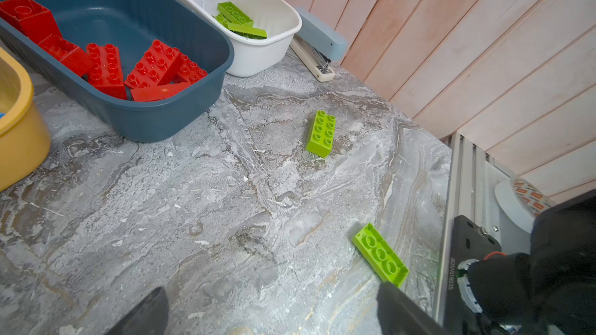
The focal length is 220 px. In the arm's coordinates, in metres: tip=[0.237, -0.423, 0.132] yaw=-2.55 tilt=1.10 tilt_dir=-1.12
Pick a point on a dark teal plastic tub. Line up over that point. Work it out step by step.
Dark teal plastic tub: at (104, 2)
Spot straight below the gripper: (231, 318)
Offset right in the image ~ -0.218 m
Offset up in the image ~ 0.348 m
Image right, in the arm's axes = (cos(yaw), sin(yaw)) = (cos(-2.55), sin(-2.55)) = (-0.830, -0.558)
Image up, in the arm's axes = (-sin(yaw), cos(yaw)) = (0.558, -0.830)
Move = offset right * image right + offset up * image up = -0.218 * (-0.830, -0.558) + 0.348 * (0.558, -0.830) = (0.375, -0.167) m
Target = tip + move = (0.237, -0.423) + (0.375, -0.167) = (0.612, -0.590) m
Distance to move = sqrt(0.375**2 + (-0.167)**2) = 0.411 m
Already lined up (within 0.02 m)? 0.411 >= 0.02, so no
